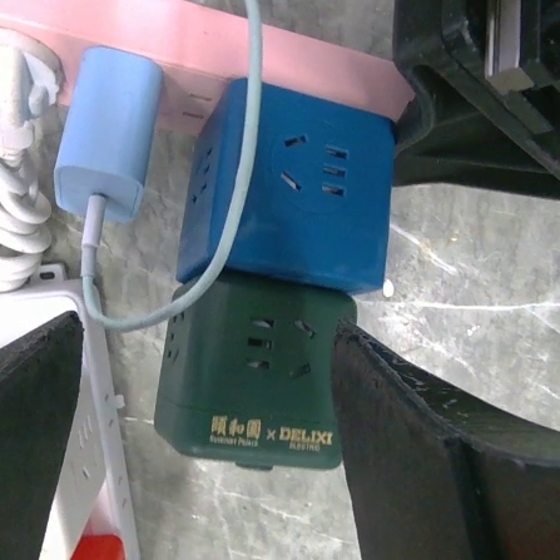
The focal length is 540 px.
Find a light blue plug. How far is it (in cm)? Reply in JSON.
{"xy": [103, 155], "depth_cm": 16.3}
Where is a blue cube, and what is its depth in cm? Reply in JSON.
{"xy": [313, 233], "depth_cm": 16.6}
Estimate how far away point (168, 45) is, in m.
0.176
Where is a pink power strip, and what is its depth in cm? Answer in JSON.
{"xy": [77, 9], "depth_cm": 17.2}
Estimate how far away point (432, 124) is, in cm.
14.5
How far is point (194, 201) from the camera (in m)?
0.190
